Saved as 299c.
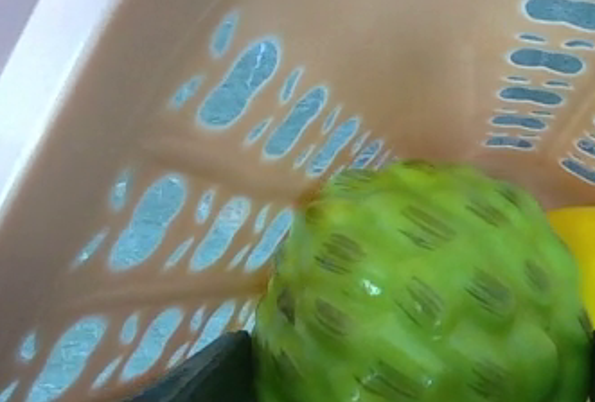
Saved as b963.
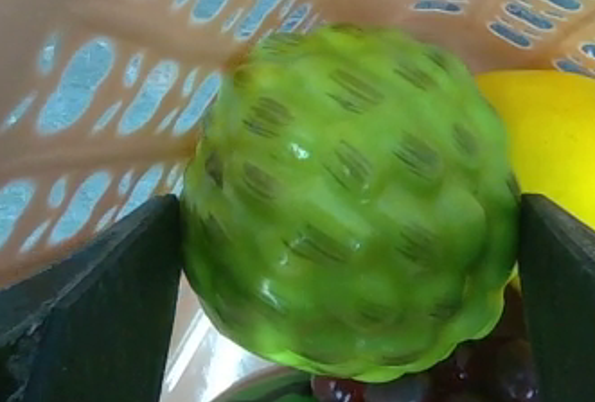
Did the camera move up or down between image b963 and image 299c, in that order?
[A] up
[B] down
[A] up
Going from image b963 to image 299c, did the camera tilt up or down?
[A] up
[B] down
[A] up
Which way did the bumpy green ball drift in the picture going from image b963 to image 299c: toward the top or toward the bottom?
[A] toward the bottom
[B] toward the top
[A] toward the bottom
